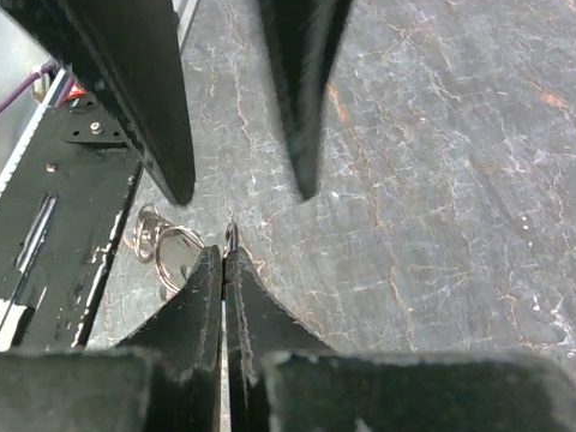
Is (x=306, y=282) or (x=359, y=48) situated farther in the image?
(x=359, y=48)

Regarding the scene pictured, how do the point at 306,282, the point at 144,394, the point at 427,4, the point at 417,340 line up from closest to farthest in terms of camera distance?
the point at 144,394
the point at 417,340
the point at 306,282
the point at 427,4

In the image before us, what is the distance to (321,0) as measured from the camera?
98 mm

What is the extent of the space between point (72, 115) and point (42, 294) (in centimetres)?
18.6

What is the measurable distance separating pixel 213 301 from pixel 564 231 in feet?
1.099

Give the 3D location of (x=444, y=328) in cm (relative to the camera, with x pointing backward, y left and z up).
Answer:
(-33.5, -9.5, -6.9)

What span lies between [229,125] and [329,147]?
0.091 metres

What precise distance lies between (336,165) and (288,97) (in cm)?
30.4

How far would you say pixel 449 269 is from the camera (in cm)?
35.9

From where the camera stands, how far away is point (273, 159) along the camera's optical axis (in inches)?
16.80

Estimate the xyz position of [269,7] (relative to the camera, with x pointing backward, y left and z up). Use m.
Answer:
(-0.100, 0.004, 0.040)

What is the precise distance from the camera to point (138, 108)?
0.124 meters

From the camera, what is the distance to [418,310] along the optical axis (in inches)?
13.50

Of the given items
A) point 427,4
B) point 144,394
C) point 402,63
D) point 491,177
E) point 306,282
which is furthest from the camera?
point 427,4

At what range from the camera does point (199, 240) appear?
38.4 centimetres

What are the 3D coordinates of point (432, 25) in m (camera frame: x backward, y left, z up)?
(-0.513, -0.138, 0.185)

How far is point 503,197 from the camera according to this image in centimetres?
38.9

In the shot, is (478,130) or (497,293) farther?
(478,130)

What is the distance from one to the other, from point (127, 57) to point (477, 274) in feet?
0.969

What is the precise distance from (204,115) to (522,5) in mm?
328

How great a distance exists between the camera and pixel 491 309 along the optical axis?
0.341 meters

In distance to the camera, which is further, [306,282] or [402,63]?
[402,63]

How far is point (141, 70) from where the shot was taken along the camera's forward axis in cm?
12.5
